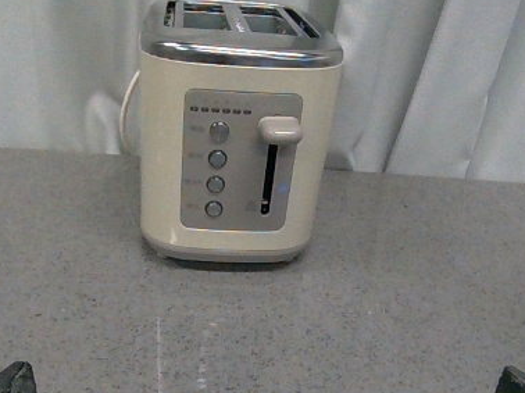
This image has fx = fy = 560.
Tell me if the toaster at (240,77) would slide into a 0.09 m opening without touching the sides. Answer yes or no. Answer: no
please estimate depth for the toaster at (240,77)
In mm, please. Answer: 391
